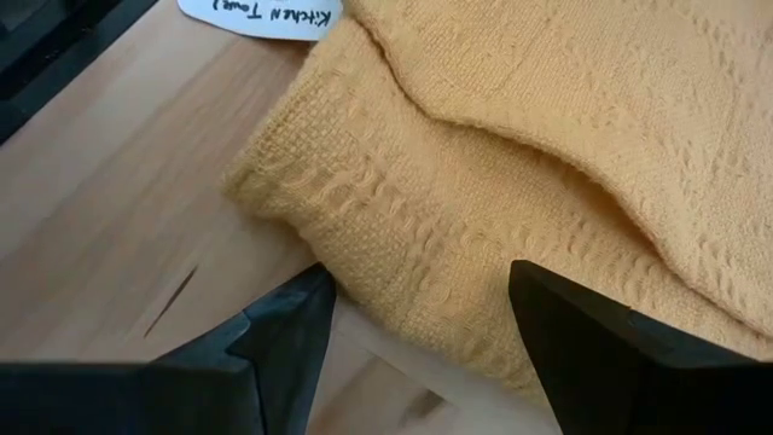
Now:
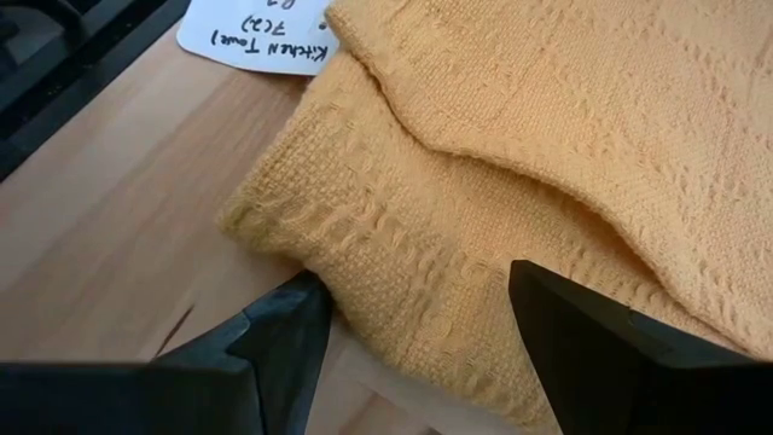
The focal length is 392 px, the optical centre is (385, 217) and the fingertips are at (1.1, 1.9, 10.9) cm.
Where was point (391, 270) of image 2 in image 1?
[388, 236]
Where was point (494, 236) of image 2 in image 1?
[494, 206]
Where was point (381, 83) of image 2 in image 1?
[384, 50]
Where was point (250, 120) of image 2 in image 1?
[251, 85]
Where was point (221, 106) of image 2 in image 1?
[222, 72]
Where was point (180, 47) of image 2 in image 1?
[181, 11]
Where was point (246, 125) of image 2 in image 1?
[248, 90]
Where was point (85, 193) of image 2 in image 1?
[85, 158]
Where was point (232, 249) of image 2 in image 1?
[233, 211]
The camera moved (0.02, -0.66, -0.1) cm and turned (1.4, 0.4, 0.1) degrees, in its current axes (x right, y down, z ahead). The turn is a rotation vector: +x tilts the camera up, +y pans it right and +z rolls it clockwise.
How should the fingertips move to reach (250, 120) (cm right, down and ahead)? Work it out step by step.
Same point in image 1: (251, 85)
Lens distortion: small
Without the rotation = (251, 85) rotated by (-1.4, -0.4, -0.1) degrees = (249, 96)
Shift in y = 96 - 120 = -24 px
Pixels from centre = 96 - 217 = -121 px
Depth = (focal length * move down - pixels from centre * move ahead) / shift = (392 * (-0.66) - (-121) * (-0.1)) / (-24) = (-258.72 - 12.1) / (-24) = -270.82 / (-24) = 11.3 cm
Right of the camera = (x - centre x) * depth / focal length = (250 - 385) * 11.3 / 392 = -3.9 cm
Down from the camera = (y - centre y) * depth / focal length = (120 - 217) * 11.3 / 392 = -2.8 cm
Offset = (right, down, depth) - fingertips = (-3.9, -2.8, 11.3) - (1.1, 1.9, 10.9) = (-5.0, -4.7, 0.4) cm
Would closing now pinch that exact spot? no
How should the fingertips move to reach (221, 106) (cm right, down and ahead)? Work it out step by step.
Same point in image 1: (222, 72)
Lens distortion: small
Without the rotation = (222, 72) rotated by (-1.4, -0.4, -0.1) degrees = (220, 83)
Shift in y = 83 - 106 = -23 px
Pixels from centre = 83 - 217 = -134 px
Depth = (focal length * move down - pixels from centre * move ahead) / shift = (392 * (-0.66) - (-134) * (-0.1)) / (-23) = (-258.72 - 13.4) / (-23) = -272.12 / (-23) = 11.8 cm
Right of the camera = (x - centre x) * depth / focal length = (221 - 385) * 11.8 / 392 = -4.9 cm
Down from the camera = (y - centre y) * depth / focal length = (106 - 217) * 11.8 / 392 = -3.3 cm
Offset = (right, down, depth) - fingertips = (-4.9, -3.3, 11.8) - (1.1, 1.9, 10.9) = (-6.0, -5.2, 0.9) cm
Would closing now pinch that exact spot? no
